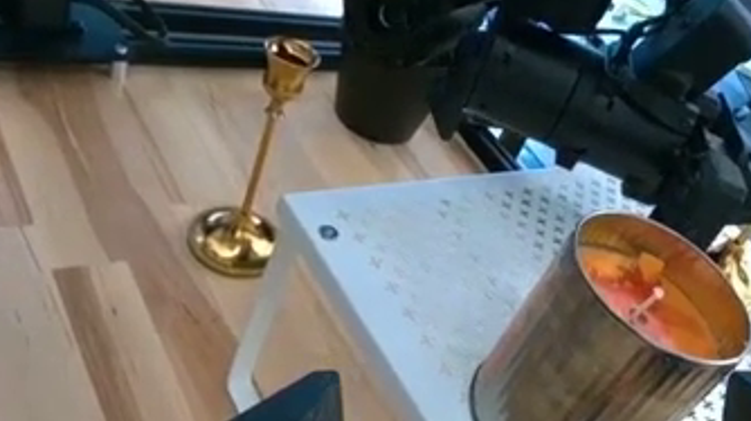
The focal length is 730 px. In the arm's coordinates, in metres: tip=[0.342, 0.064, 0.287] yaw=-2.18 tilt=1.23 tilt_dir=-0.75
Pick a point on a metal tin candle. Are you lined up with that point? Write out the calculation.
Metal tin candle: pixel (623, 341)
Spot straight below the gripper: below the image
Offset right in the image: about 0.065 m
Offset up in the image: about 0.094 m
Image right, in the arm's axes = (cos(yaw), sin(yaw)) = (cos(-2.18), sin(-2.18)) = (-0.572, -0.820)
Image up, in the arm's axes = (-sin(yaw), cos(yaw)) = (0.820, -0.572)
Move = offset right * image right + offset up * image up = 0.065 * (-0.572, -0.820) + 0.094 * (0.820, -0.572) = (0.040, -0.107) m
Target = tip + move = (0.342, 0.064) + (0.040, -0.107) = (0.382, -0.043) m
Distance to move = sqrt(0.040^2 + (-0.107)^2) = 0.114 m
Lined up (within 0.02 m)? 0.114 >= 0.02, so no
